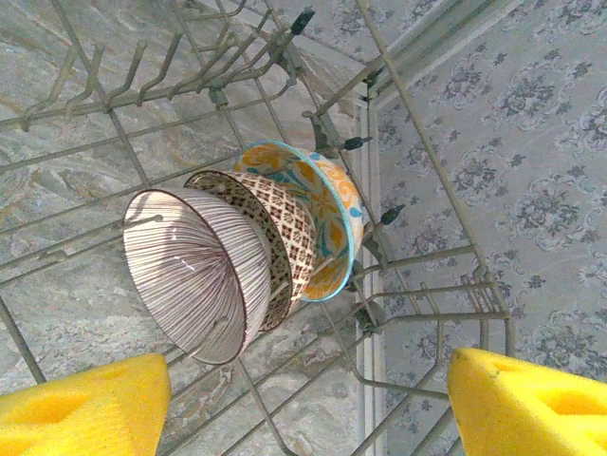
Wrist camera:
(1) Is the separation between the wall at [492, 142] and the camera under 600 mm? Yes or no?
Solution: Yes.
(2) State how much farther from the camera the striped bowl at [190, 271] is than the lattice-patterned bowl at [284, 229]. Answer in mm. Reply in plain English.
Solution: 44 mm, approximately.
(3) what is distance of the blue-and-orange bowl at [328, 203] to the camera
Answer in mm. Reply in plain English.
Solution: I'd say 231 mm.
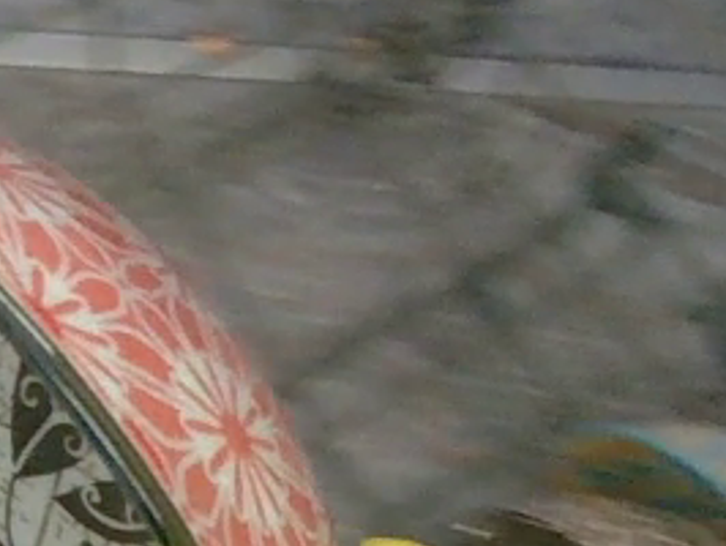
(4) Is the separation between the point at [189, 140] and the camera under 900 mm? Yes or no?
Solution: Yes.
(5) State how much farther from the camera the dish rack at [514, 121] is than the point at [148, 405]. Answer in mm. Reply in plain English.
Solution: 463 mm, approximately.
(6) what is distance of the point at [721, 225] to the camera
Answer in mm. Reply in plain English.
Solution: I'd say 528 mm.
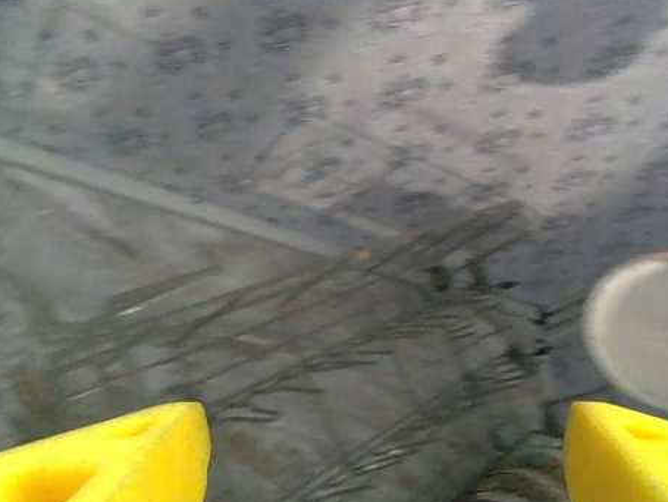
(7) Is the separation between the blurred rack at [328, 335] and the camera under 1000 mm? Yes or no?
Solution: Yes.
(8) State how much farther from the camera the point at [499, 402] is than the point at [632, 137]. Answer in mm. Reply in plain English.
Solution: 167 mm, approximately.
(9) what is distance of the point at [480, 148] to the camera
Answer in mm. Reply in plain English.
Solution: I'd say 547 mm.
